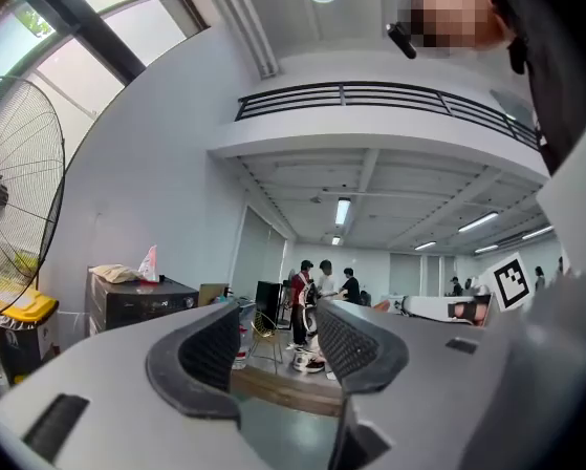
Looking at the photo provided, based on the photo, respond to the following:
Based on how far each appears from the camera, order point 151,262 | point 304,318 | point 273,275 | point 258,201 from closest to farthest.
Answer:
point 151,262 → point 304,318 → point 258,201 → point 273,275

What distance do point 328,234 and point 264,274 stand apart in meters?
2.55

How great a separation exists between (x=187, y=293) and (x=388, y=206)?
3.59 meters

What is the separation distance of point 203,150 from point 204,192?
532 mm

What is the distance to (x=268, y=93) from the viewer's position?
192.0 cm

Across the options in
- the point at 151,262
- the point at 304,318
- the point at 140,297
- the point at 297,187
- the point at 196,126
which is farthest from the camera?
the point at 297,187

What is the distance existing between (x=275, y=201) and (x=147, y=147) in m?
2.79

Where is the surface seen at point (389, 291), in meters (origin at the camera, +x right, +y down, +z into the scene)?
(3.602, 2.099, 5.296)

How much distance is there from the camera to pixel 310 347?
7.494 feet

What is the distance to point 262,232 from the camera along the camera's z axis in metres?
3.83

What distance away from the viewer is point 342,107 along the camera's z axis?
1359 millimetres

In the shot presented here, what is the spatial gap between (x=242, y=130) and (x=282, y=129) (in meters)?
0.53

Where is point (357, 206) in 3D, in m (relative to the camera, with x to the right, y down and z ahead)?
(1.256, -0.548, 2.917)

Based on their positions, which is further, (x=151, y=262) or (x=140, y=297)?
(x=151, y=262)

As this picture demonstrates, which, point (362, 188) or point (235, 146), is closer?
point (235, 146)

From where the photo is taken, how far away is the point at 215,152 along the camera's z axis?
1.71 meters

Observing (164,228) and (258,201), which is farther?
(258,201)

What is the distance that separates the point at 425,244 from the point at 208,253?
6.20 meters

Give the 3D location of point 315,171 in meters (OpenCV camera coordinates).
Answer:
(0.346, -0.973, 2.313)

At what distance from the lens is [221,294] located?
2183 millimetres

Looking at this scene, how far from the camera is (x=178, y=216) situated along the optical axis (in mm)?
1439

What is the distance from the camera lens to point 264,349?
2.22m

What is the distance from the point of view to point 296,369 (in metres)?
1.75
